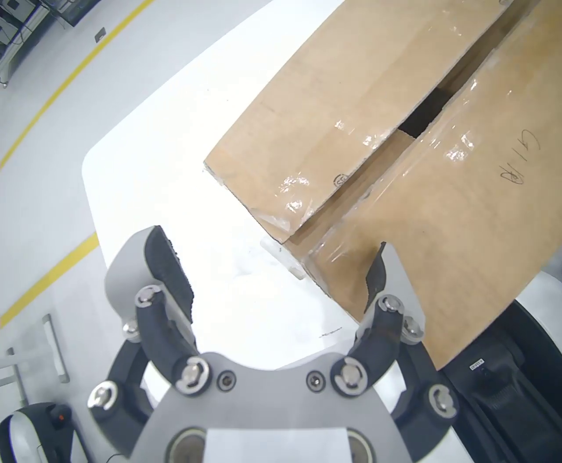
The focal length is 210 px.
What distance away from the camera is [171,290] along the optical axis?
0.093m

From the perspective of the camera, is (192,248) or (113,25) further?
(113,25)

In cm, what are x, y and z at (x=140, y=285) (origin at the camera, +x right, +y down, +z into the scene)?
(-5.4, 2.1, 8.3)

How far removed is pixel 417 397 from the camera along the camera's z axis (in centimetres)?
6.7

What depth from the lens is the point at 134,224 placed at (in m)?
0.420

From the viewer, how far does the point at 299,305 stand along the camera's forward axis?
31.8 cm

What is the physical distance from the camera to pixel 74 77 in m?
1.487

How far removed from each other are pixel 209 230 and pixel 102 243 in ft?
0.883

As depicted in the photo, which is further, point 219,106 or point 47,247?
point 47,247

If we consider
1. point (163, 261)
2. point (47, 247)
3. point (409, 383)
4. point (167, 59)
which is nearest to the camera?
point (409, 383)

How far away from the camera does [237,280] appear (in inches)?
13.76

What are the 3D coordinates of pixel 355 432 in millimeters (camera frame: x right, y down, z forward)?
(21, 50, 50)

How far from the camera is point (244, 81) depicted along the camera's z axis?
37.8cm

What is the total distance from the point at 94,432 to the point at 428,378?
2.022m

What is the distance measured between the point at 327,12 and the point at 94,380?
196.9cm

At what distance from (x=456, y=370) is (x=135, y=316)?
80.5 centimetres

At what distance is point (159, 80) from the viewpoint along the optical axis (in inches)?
48.83

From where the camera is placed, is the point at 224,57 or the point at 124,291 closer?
the point at 124,291

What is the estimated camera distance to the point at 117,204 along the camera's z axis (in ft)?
1.436

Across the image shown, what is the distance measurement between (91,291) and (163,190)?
1.330 metres

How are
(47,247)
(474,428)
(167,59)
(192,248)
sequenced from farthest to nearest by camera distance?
(47,247)
(167,59)
(474,428)
(192,248)

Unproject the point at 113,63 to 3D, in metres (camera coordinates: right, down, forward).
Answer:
(-1.136, -1.212, 1.375)

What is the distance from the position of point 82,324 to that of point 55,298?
333mm
